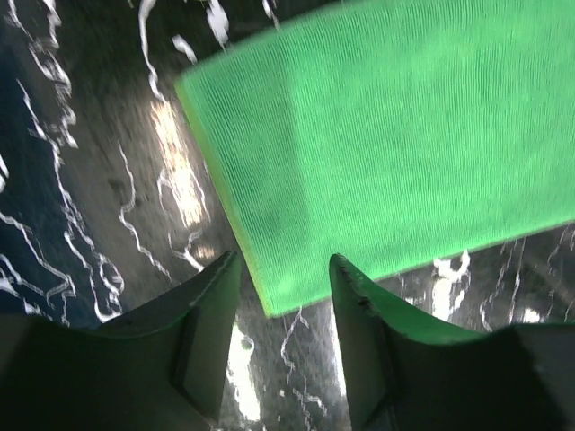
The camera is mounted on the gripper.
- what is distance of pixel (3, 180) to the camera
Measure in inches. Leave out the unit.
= 7.0
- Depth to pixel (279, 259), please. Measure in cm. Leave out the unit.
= 19.3
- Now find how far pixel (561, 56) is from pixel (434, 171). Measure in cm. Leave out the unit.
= 7.8
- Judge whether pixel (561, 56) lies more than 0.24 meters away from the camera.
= No.
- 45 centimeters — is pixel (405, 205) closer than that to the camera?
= Yes.
